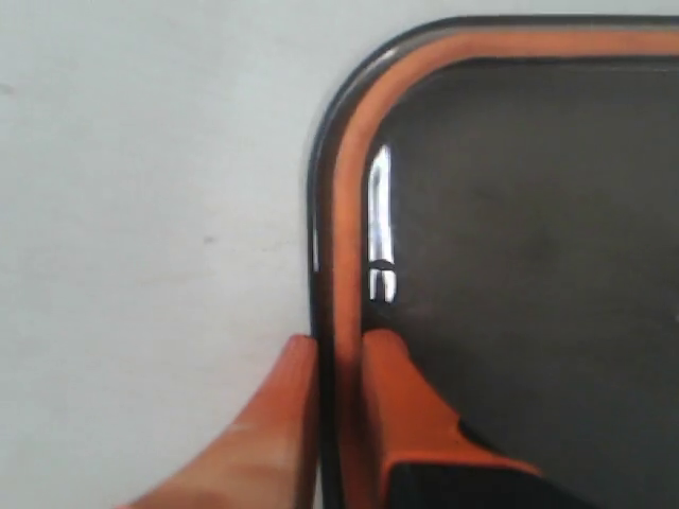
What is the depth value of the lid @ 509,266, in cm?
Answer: About 12.3 cm.
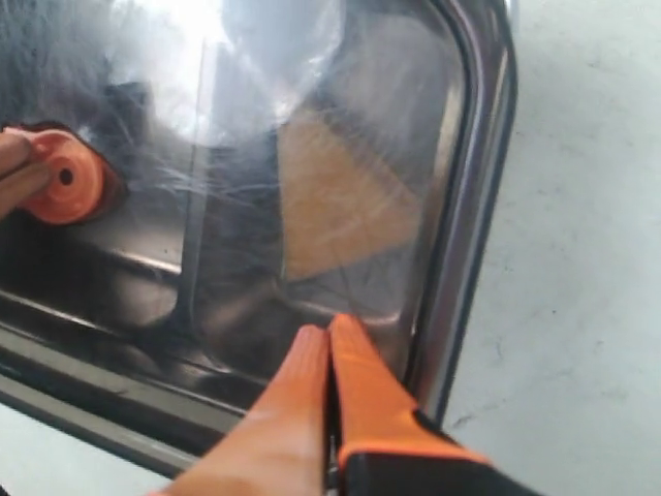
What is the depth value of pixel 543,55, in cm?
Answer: About 16.4 cm.
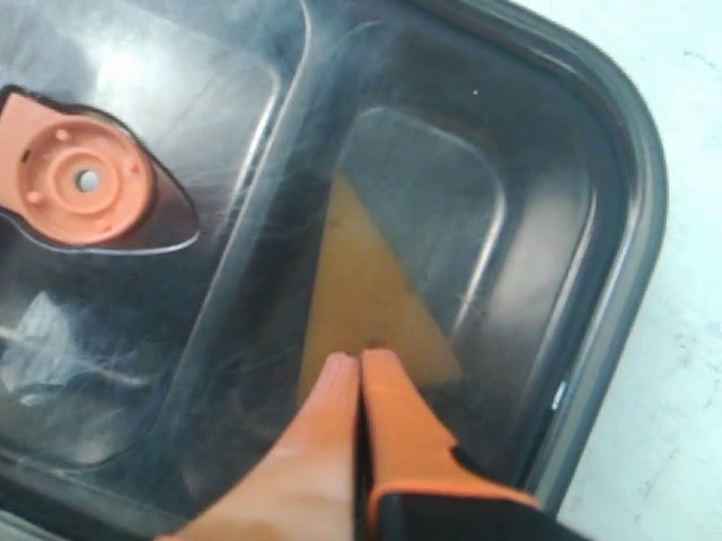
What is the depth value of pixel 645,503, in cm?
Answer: About 17.8 cm.
